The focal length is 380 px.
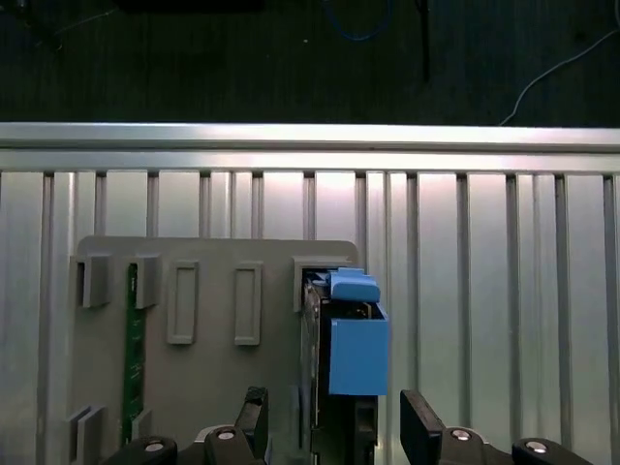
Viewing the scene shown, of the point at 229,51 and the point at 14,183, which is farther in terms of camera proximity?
the point at 229,51

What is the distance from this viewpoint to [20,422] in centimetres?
27.9

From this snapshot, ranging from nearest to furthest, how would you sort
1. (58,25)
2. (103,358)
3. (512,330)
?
(103,358) < (512,330) < (58,25)

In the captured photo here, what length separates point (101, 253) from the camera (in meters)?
0.276

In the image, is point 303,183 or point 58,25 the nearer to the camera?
point 303,183

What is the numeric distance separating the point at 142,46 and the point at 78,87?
0.725ft

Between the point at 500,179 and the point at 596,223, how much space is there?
85 millimetres

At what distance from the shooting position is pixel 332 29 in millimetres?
1138

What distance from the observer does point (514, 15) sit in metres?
1.175

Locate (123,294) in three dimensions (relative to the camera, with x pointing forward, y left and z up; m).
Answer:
(0.276, 0.136, -0.042)

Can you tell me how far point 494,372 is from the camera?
0.293 m

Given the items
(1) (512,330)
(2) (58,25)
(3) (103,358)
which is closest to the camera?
(3) (103,358)

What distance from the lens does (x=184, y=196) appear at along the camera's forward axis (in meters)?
0.289

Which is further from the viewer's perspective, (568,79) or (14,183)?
(568,79)

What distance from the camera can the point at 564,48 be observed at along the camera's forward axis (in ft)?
3.862

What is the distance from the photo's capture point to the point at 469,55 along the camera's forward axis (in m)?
1.161

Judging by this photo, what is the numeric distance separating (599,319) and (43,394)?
1.404 ft

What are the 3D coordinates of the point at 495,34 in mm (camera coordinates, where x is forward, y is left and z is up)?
(1169, -571, 626)

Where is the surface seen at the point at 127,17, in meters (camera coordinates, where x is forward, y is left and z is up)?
(1.112, 0.538, 0.644)

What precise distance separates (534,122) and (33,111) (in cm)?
148.6

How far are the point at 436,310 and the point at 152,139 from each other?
0.831ft

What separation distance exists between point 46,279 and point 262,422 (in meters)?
0.242

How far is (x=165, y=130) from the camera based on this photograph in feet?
0.953
